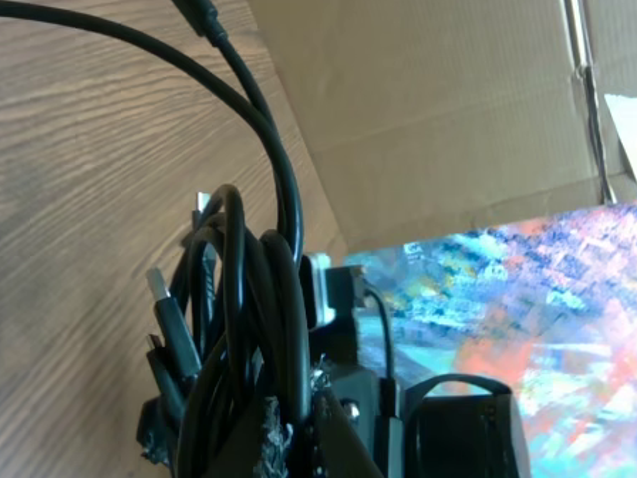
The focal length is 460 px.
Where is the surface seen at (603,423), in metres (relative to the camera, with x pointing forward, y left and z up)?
(0.981, -0.599, -0.387)

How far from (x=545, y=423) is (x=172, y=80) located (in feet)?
3.288

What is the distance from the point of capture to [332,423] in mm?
72

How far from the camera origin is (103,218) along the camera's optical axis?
39.5cm

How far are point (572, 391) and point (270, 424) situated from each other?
1.074m

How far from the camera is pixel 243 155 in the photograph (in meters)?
0.627

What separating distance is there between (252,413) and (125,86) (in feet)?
1.500

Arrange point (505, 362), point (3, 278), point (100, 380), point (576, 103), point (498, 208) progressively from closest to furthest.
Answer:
point (3, 278), point (100, 380), point (576, 103), point (498, 208), point (505, 362)

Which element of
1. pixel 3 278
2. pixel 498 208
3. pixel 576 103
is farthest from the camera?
pixel 498 208

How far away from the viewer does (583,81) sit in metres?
0.674

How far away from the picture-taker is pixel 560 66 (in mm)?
671

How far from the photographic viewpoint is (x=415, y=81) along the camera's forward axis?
0.727 m

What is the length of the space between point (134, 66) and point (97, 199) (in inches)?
6.45

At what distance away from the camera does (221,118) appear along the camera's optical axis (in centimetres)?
59.5

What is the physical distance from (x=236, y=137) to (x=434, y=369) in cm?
67.6

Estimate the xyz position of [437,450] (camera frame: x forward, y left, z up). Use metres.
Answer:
(0.266, -0.068, -0.121)

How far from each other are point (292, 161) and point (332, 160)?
0.315 feet

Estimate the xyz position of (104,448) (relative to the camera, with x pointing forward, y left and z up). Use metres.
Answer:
(0.349, 0.166, -0.162)

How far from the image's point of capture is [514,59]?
68.1 cm

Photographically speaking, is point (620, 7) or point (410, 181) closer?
point (620, 7)

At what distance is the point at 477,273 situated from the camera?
2.910ft

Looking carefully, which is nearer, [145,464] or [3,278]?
[3,278]

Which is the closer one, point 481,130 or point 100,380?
point 100,380
